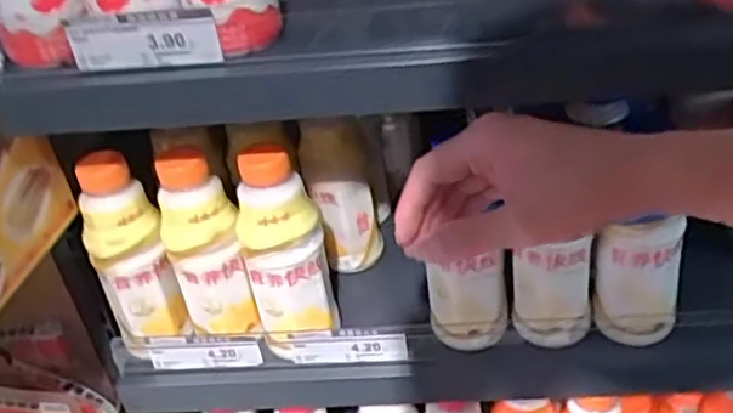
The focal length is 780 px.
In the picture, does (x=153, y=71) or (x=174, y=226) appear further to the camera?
(x=174, y=226)

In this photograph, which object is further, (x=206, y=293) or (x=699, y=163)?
(x=206, y=293)

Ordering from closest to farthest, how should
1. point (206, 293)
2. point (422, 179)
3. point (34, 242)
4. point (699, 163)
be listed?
point (699, 163), point (422, 179), point (34, 242), point (206, 293)

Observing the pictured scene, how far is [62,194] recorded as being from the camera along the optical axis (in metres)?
0.652

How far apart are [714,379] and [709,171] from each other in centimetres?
35.3

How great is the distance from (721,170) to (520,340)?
12.66 inches

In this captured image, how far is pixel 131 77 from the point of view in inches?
20.54

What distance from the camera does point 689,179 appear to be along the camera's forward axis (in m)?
0.375

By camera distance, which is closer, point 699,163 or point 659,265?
point 699,163

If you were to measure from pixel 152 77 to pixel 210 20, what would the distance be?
5.7 centimetres

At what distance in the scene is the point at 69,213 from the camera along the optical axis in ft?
2.169

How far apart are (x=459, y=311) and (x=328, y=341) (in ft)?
0.379

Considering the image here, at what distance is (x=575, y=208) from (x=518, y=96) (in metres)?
0.156

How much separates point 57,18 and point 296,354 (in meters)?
0.335

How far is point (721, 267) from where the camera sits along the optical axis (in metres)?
0.623

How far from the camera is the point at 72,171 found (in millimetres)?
639

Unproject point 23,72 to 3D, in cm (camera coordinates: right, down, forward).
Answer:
(-23.3, -9.1, 53.2)

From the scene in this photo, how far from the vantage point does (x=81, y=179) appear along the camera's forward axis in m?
0.633

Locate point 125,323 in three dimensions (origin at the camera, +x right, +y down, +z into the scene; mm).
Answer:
(-213, 104, 692)

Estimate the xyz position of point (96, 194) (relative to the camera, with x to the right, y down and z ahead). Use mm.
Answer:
(-219, -9, 635)

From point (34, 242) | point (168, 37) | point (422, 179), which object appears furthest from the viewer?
point (34, 242)

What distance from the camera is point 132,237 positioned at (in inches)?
25.53

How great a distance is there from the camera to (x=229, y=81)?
51.4 cm
